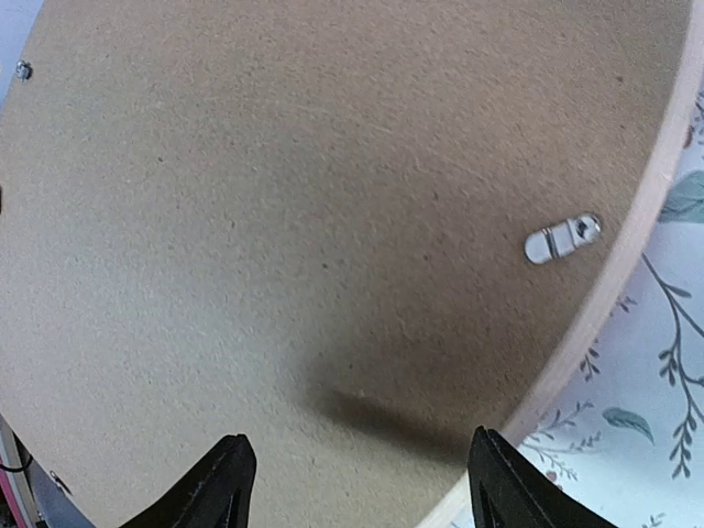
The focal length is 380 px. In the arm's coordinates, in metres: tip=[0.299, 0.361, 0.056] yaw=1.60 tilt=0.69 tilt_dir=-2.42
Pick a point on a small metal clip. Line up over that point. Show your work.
Small metal clip: at (553, 242)
Where the gripper would land: (385, 433)
Gap right in the picture ≈ 0.051 m
Gap up in the picture ≈ 0.056 m
Picture right, in the arm's axes = (cos(yaw), sin(yaw)) = (cos(1.60), sin(1.60)) = (-0.029, 1.000)
Picture up, in the arm's axes = (-sin(yaw), cos(yaw)) = (-1.000, -0.029)
Move = gap right * picture right + gap up * picture up = 0.051 * (-0.029, 1.000) + 0.056 * (-1.000, -0.029) = (-0.057, 0.049) m
Goal = tip + move = (0.299, 0.361) + (-0.057, 0.049) = (0.242, 0.410) m
Distance to move = sqrt((-0.057)^2 + 0.049^2) = 0.075 m
Lined up before moving (within 0.02 m)? 0.075 >= 0.02, so no
